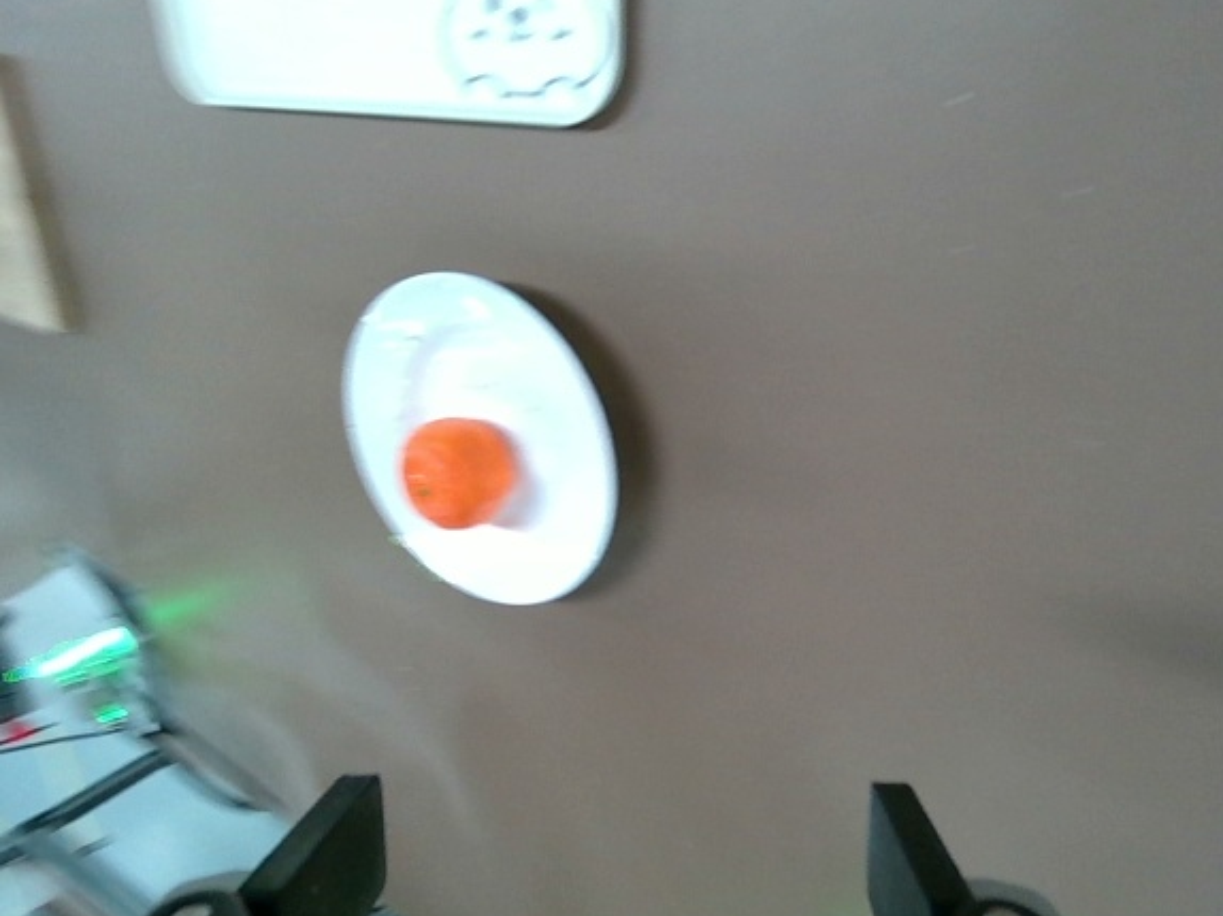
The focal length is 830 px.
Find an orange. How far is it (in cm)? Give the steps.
Pixel: (457, 473)
Opposite edges: (402, 484), (521, 460)
Apparent size = √((521 − 402)² + (484 − 460)²) = 121 px
True size ≈ 7.8 cm
Depth = focal length × true size ÷ apparent size = 830 × 7.8 ÷ 121 = 53.5 cm
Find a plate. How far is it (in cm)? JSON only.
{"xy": [561, 446], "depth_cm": 53.3}
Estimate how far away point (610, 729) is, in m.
0.618
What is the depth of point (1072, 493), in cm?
39.4
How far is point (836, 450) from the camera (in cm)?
44.8
